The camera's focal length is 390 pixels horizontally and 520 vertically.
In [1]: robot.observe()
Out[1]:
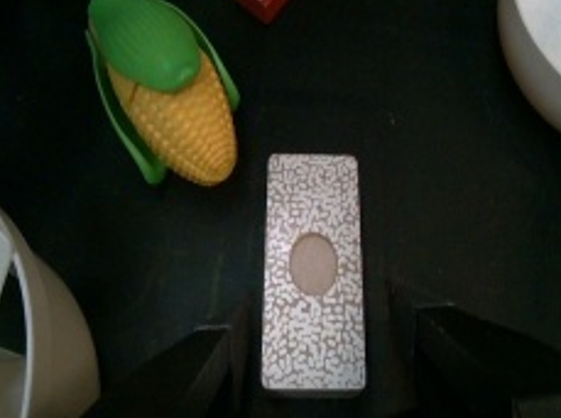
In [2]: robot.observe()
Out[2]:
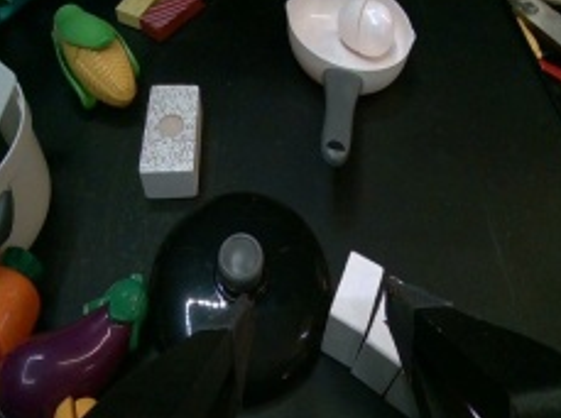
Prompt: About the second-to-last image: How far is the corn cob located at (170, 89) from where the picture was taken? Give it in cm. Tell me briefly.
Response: 14.2 centimeters from the camera.

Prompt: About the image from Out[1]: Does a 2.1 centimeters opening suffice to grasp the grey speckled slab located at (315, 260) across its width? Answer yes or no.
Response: no

